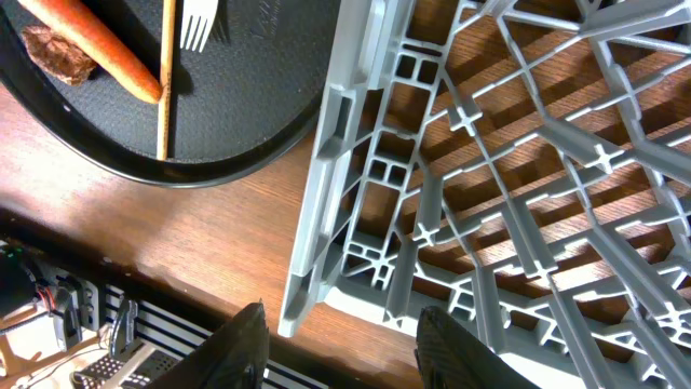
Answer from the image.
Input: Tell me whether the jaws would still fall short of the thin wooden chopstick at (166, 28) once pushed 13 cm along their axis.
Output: Yes
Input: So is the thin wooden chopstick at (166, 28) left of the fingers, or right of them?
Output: Left
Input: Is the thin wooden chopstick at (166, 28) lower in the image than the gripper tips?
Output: No
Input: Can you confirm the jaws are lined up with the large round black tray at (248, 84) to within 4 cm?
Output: No
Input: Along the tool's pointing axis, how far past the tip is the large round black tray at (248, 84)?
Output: About 7.7 in
